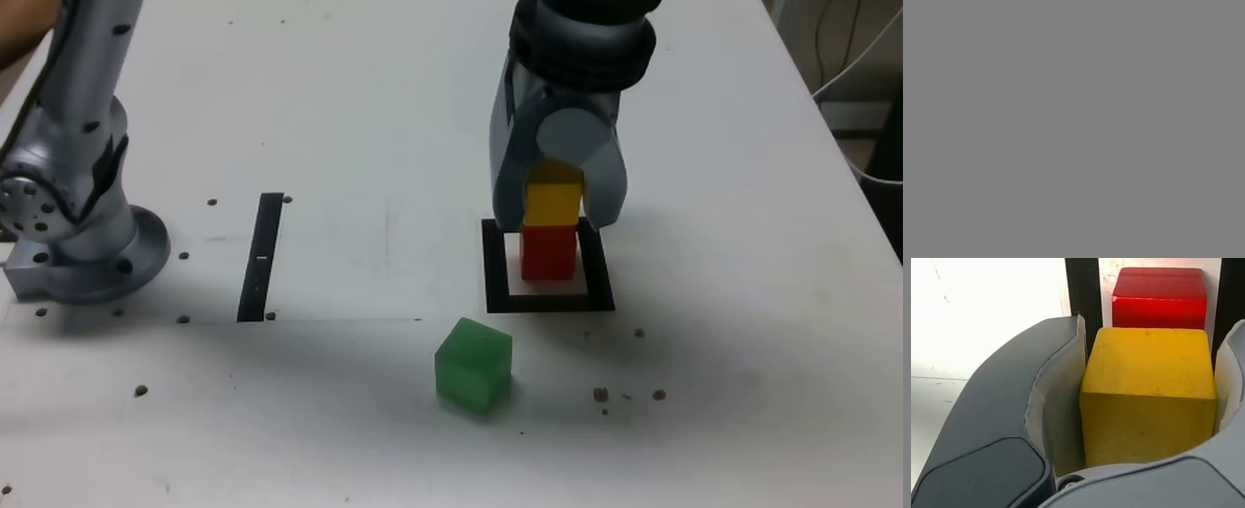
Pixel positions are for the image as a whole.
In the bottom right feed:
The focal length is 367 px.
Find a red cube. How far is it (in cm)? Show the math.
Position in the image: (1159, 298)
Edges: (1112, 298), (1207, 298)
Apparent span = 1207 − 1112 = 95 px
Physical span ≈ 3.9 cm
Depth = focal length × physical span / apparent span = 367 × 3.9 / 95 = 15.1 cm
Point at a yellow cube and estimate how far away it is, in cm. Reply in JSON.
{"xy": [1149, 390], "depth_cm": 10.9}
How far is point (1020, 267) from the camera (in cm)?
20.1
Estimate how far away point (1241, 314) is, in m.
0.192
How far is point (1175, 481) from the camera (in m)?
0.060
